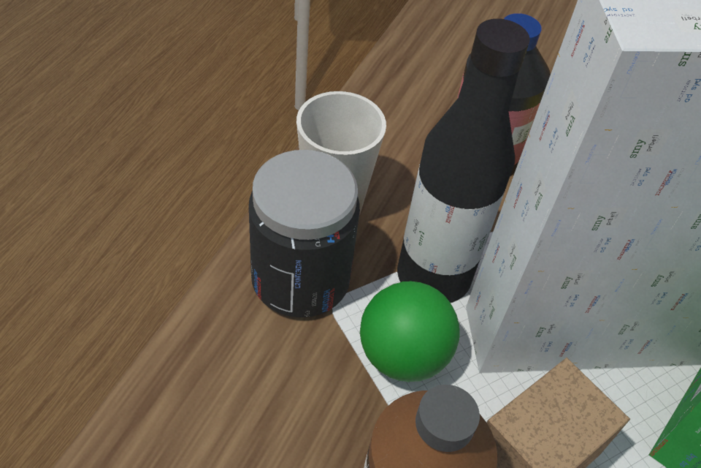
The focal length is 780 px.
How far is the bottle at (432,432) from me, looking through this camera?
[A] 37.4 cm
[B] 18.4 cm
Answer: [A]
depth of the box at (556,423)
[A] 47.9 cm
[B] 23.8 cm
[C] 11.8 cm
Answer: [A]
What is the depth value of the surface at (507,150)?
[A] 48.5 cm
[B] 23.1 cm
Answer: [A]
